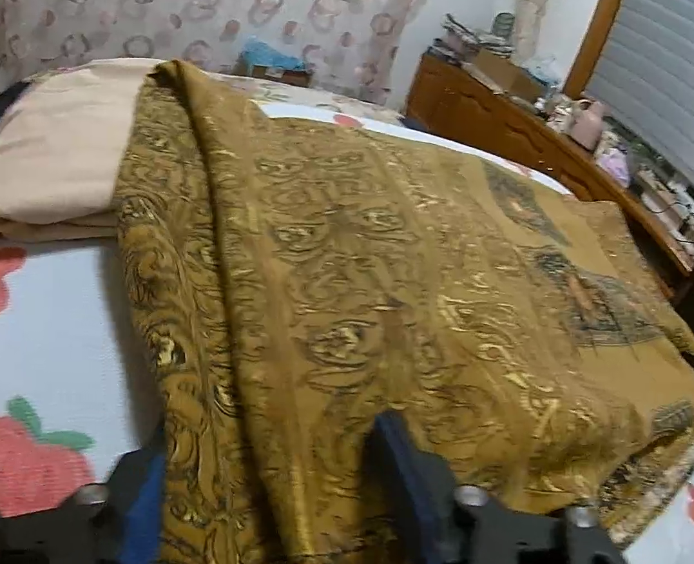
estimated depth of the white flowered cover at pixel (34, 353) = 4.2 in.
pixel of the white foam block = White foam block not found.
the beige folded cloth distance from lens = 5.9 in.
mustard-brown patterned cloth (x, y) = (356, 289)
